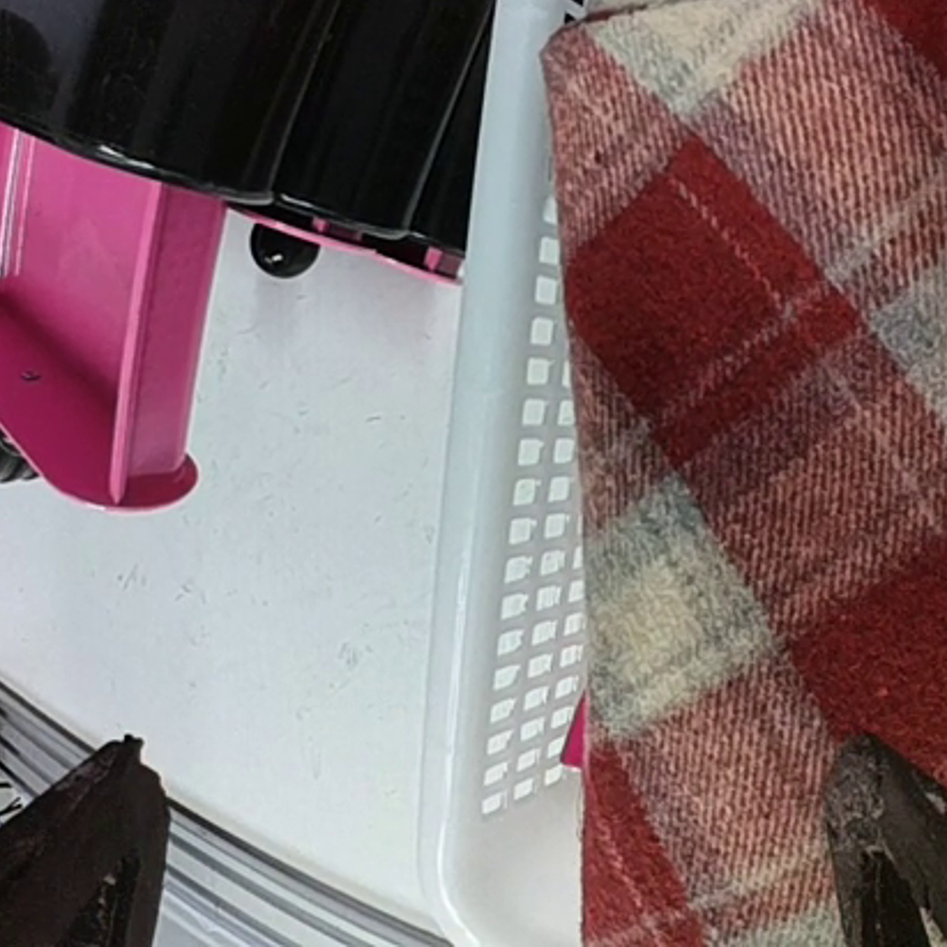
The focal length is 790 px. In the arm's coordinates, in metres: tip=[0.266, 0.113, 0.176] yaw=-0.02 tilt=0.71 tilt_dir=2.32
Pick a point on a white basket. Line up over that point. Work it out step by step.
White basket: at (505, 418)
Spot straight below the gripper: (661, 659)
Gap right in the image ≈ -0.048 m
Gap up in the image ≈ 0.049 m
Image right, in the arm's axes = (cos(yaw), sin(yaw)) = (cos(-0.02), sin(-0.02)) = (1.000, -0.020)
Image up, in the arm's axes = (-sin(yaw), cos(yaw)) = (0.020, 1.000)
Move = gap right × image right + gap up × image up = -0.048 × (1.000, -0.020) + 0.049 × (0.020, 1.000) = (-0.047, 0.050) m
Goal = tip + move = (0.266, 0.113) + (-0.047, 0.050) = (0.219, 0.163) m
Length of the move = √((-0.047)² + 0.050²) = 0.069 m
Lined up already (within 0.02 m)? 0.069 ≥ 0.02, so no
